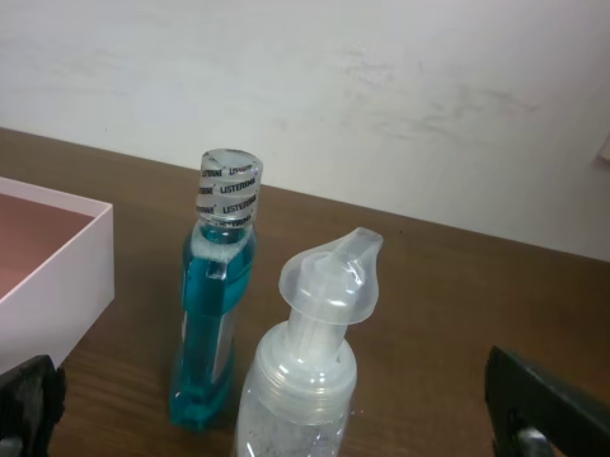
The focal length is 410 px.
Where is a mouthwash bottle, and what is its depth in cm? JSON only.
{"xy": [221, 241], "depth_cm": 20.9}
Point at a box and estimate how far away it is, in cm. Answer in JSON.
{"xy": [14, 292], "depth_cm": 21.9}
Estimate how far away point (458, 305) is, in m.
0.43
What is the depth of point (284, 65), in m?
0.54
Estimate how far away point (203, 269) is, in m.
0.20
